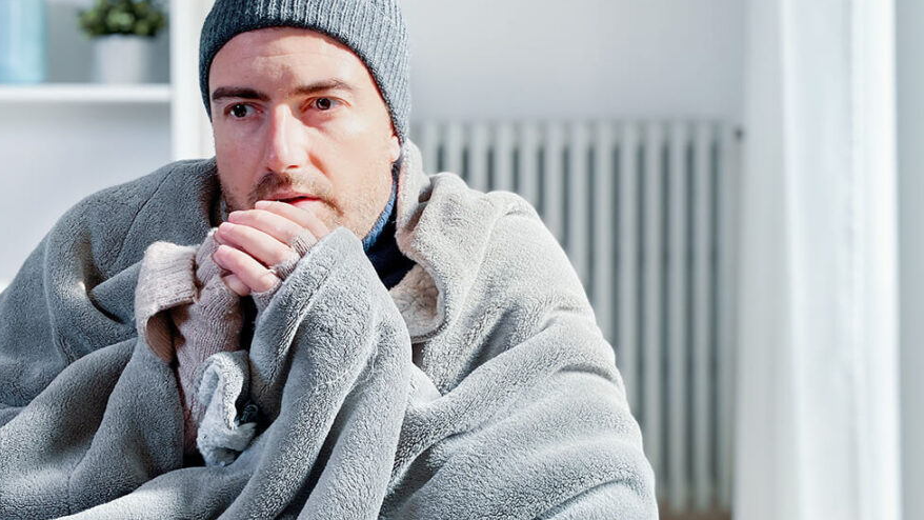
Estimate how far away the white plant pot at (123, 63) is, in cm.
273.0
